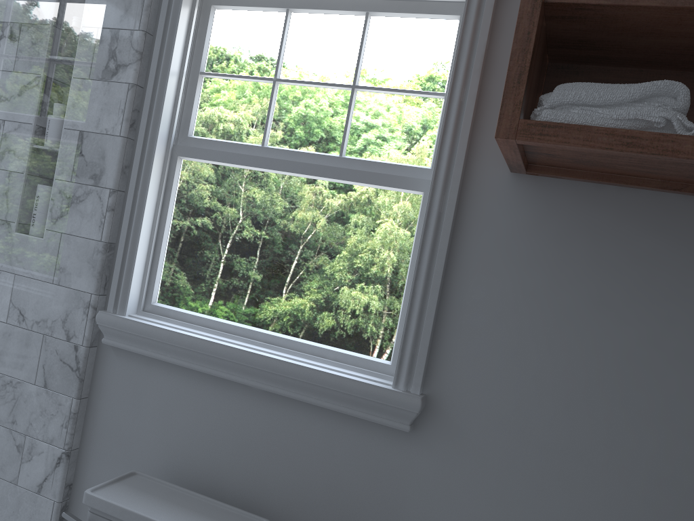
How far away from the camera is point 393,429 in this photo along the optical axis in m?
1.53

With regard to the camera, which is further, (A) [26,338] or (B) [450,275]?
(A) [26,338]

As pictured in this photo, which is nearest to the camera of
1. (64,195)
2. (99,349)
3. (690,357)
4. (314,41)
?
(690,357)

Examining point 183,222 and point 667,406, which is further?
point 183,222

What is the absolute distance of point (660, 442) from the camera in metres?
1.33

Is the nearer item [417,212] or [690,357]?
[690,357]

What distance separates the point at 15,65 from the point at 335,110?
1041 centimetres

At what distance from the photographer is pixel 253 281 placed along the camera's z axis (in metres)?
13.8

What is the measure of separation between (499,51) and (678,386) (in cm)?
88

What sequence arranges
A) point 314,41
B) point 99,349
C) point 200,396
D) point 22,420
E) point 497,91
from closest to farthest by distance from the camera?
point 497,91 < point 200,396 < point 99,349 < point 22,420 < point 314,41

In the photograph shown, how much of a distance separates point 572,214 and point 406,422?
640 millimetres

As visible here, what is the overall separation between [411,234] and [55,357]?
10.5 meters

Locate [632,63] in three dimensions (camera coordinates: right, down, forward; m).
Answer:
(0.64, -0.44, 1.34)

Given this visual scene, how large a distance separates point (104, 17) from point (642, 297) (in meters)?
5.19

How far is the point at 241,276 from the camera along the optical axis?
1384 cm

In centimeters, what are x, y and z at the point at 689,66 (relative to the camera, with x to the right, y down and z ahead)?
(74, -42, 129)

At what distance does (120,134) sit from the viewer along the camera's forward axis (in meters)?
1.82

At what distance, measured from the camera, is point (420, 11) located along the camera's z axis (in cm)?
163

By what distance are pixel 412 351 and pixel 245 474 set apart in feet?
1.98

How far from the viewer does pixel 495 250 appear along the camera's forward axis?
1.47m

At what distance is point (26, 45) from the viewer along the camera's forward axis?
4744 mm

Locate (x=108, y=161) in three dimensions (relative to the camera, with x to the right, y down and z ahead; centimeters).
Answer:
(-196, -81, 492)

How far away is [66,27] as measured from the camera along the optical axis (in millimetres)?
5024
